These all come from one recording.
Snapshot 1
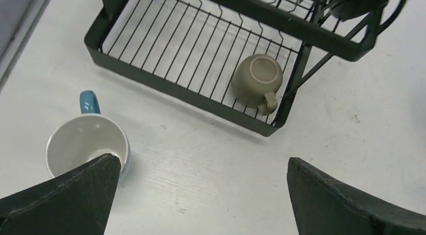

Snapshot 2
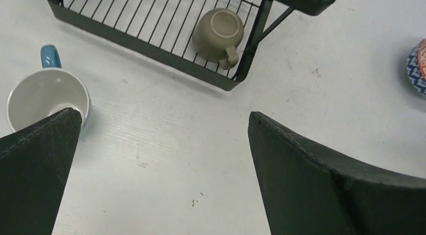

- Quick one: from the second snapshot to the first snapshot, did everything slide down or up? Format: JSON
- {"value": "down"}
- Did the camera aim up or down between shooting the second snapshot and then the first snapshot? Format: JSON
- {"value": "up"}
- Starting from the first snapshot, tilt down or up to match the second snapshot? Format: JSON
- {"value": "down"}
